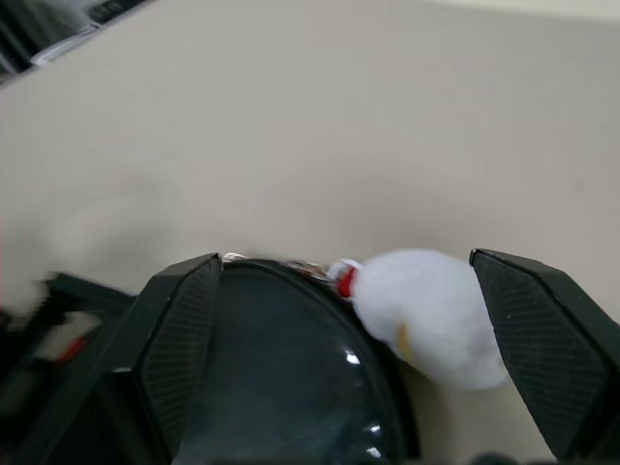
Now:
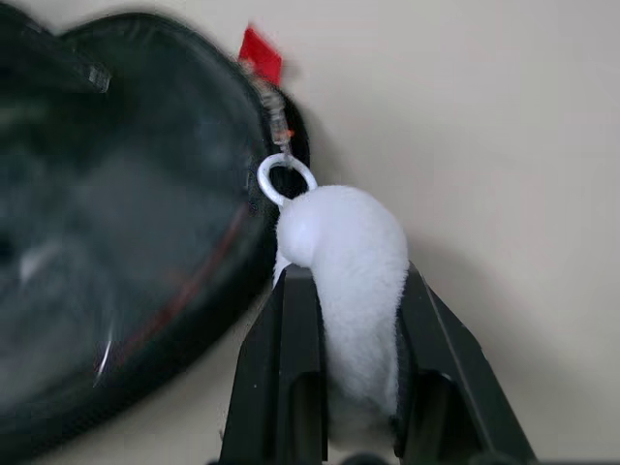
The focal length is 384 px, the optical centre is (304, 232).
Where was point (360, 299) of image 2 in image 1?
moved
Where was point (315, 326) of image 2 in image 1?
on the gripper
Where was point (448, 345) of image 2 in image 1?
on the gripper
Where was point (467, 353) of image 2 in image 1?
on the gripper
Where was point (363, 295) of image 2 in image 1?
moved
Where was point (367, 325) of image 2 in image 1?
moved
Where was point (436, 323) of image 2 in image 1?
on the gripper
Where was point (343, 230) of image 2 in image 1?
moved
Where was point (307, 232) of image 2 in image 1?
moved
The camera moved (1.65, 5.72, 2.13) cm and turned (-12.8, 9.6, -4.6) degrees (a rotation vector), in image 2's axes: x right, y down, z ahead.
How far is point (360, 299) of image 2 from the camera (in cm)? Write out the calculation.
In image 1: it moved, so can't triangulate
Depth ≈ 6.6 cm
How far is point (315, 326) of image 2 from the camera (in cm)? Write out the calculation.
In image 1: it moves with the camera, so can't triangulate
Depth ≈ 6.3 cm
